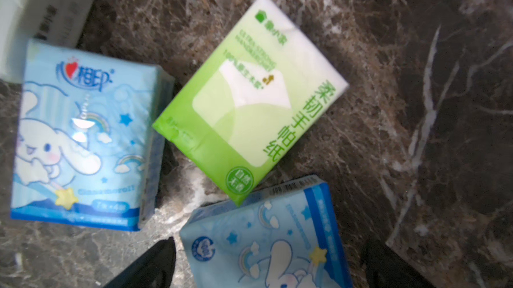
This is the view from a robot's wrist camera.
1. Scrolling through this picture from its upper end, which of the green pack at (x=251, y=100) or the blue pack at (x=268, y=246) do you come across first?
(A) the blue pack
(B) the green pack
(B) the green pack
2. If you pan a magnifier upward starting at the photo's bottom edge, which of the green pack at (x=251, y=100) or the blue pack at (x=268, y=246) does it pass over first?
(A) the green pack
(B) the blue pack
(B) the blue pack
